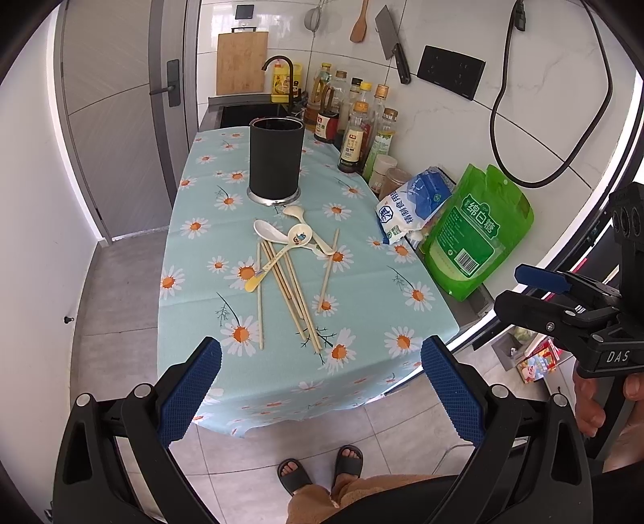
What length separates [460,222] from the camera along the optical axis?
0.374 metres

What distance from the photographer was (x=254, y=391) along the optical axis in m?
0.272

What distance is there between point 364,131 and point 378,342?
19.92 inches

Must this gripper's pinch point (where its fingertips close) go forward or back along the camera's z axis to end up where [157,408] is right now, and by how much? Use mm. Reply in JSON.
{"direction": "back", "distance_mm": 73}

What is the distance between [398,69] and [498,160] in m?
0.377

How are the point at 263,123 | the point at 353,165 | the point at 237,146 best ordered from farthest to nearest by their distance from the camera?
the point at 237,146
the point at 353,165
the point at 263,123

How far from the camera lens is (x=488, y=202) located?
0.322 meters

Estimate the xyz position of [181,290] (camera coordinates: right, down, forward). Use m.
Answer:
(-0.221, 0.031, 0.342)

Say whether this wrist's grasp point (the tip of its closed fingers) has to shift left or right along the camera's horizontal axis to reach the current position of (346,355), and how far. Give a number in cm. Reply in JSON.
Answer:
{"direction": "right", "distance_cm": 3.1}

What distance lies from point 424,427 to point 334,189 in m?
1.211

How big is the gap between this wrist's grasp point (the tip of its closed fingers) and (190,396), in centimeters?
7.6

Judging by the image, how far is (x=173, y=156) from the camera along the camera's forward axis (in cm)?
118.2

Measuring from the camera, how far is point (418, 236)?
472 millimetres

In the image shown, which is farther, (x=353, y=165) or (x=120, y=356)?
(x=120, y=356)

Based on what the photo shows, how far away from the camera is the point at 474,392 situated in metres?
0.066

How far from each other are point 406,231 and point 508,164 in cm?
24.3

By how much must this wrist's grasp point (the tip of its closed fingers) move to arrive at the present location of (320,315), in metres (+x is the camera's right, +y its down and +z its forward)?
(-0.004, 0.031, 0.226)

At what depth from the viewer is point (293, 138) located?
0.406 m

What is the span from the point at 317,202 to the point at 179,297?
0.343 metres

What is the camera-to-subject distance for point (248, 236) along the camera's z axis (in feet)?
1.426

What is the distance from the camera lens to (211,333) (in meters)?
0.309

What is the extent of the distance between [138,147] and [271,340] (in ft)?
4.886

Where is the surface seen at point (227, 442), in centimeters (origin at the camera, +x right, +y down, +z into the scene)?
(-42.9, 77.1, 85.2)

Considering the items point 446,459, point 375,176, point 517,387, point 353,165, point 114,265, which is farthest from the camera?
point 114,265

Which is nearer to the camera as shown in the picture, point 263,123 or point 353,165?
point 263,123

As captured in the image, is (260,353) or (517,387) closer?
(260,353)

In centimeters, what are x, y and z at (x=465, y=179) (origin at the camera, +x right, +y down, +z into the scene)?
(24.3, -15.3, 35.6)
